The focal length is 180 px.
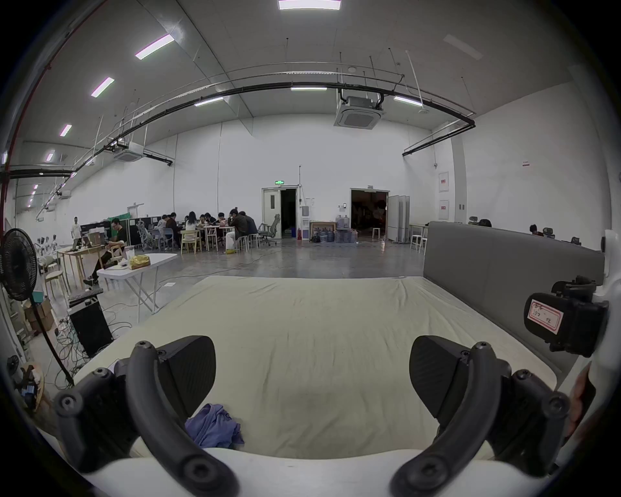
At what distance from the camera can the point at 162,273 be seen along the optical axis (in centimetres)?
281.3

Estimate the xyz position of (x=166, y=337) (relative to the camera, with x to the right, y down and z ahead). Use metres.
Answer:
(-0.679, 0.420, 0.628)

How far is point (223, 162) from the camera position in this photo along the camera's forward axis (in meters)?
6.569

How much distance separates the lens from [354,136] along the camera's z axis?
6472 millimetres

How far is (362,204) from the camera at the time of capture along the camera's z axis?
742.4 cm

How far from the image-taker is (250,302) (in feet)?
3.507

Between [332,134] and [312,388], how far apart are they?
7860mm

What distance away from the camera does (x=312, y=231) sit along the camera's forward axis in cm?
671.6

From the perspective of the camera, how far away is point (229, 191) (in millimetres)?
6813

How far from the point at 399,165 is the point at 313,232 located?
15.399ft

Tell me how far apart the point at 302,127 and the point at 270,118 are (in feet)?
4.788

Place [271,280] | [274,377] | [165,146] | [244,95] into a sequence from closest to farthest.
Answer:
1. [274,377]
2. [271,280]
3. [244,95]
4. [165,146]

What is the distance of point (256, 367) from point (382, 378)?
0.442 metres

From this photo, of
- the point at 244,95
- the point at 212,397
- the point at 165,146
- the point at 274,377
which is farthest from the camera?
the point at 165,146

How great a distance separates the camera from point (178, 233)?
187.64 inches

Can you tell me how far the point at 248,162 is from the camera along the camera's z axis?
6.611m

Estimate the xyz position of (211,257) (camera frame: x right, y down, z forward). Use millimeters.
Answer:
(-2538, 204, 4273)

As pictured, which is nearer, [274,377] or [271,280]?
[274,377]

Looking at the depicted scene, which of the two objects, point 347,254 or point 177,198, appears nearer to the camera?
point 347,254

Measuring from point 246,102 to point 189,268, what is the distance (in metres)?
5.959

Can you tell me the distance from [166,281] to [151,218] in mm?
6136

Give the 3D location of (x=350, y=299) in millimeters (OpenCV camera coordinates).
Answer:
(248, 320, 1117)

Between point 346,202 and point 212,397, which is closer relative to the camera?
point 212,397
